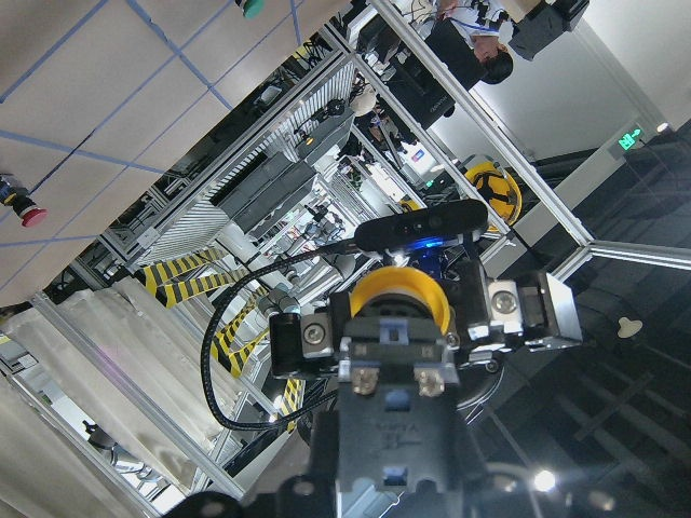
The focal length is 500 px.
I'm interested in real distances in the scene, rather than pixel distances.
The point at x=144, y=251 to the point at x=54, y=219, how far?
Answer: 995mm
What's the z-distance of the point at x=54, y=219 from the camera?
Answer: 1012mm
Along the viewing direction, how far away is the point at x=215, y=75?
Answer: 1028mm
